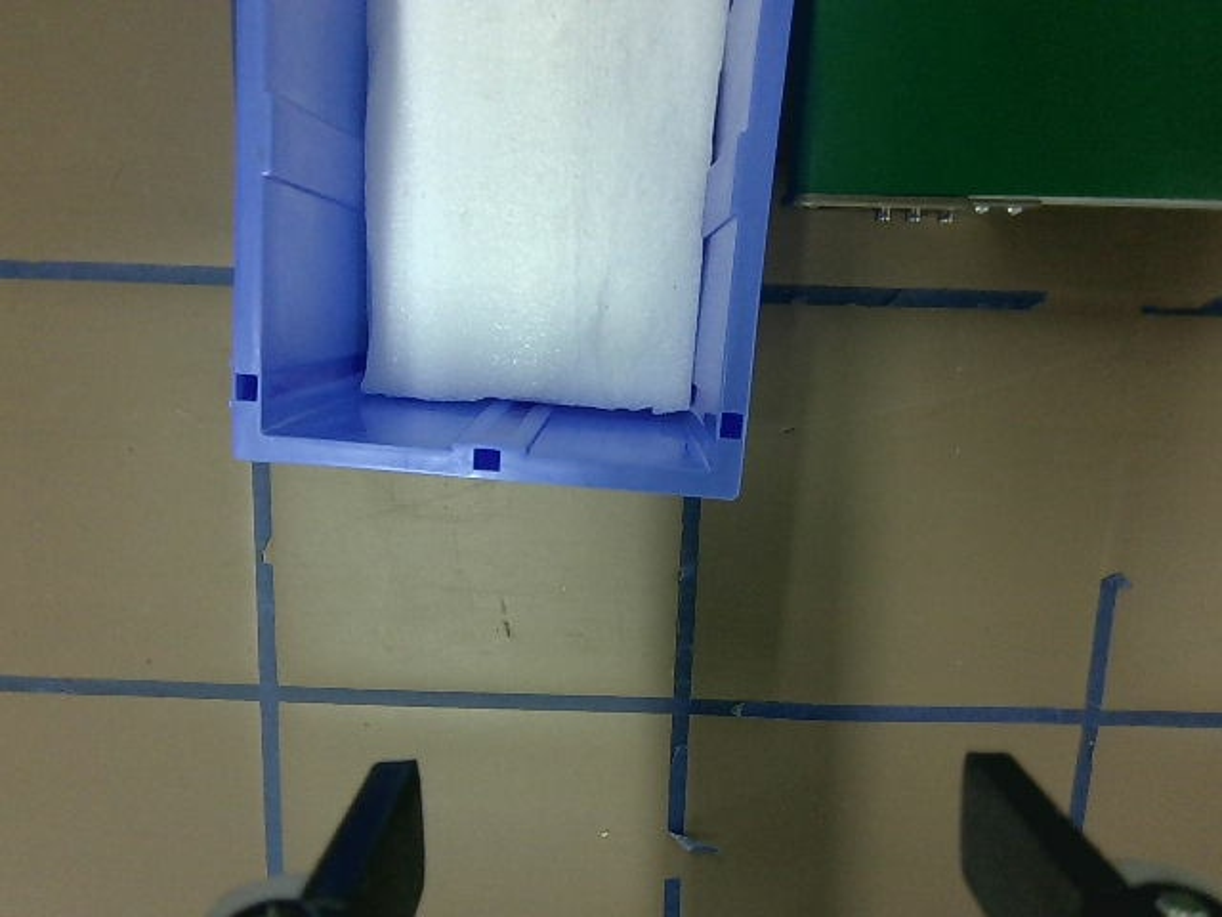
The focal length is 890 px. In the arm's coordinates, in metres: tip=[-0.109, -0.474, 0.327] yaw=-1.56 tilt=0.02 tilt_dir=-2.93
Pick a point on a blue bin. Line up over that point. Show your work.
Blue bin: pixel (302, 411)
Spot straight below the gripper: (639, 482)
Gap right in the picture ~ -0.148 m
Gap up in the picture ~ 0.052 m
Picture right, in the arm's axes = (cos(yaw), sin(yaw)) = (cos(-1.56), sin(-1.56)) = (0.011, -1.000)
Picture up, in the arm's axes = (-sin(yaw), cos(yaw)) = (1.000, 0.011)
Move = gap right * picture right + gap up * picture up = -0.148 * (0.011, -1.000) + 0.052 * (1.000, 0.011) = (0.050, 0.149) m
New position = tip + move = (-0.109, -0.474) + (0.050, 0.149) = (-0.059, -0.325) m
Length of the move = sqrt(0.050**2 + 0.149**2) = 0.157 m
Lined up before moving (within 0.02 m)? 0.157 >= 0.02, so no
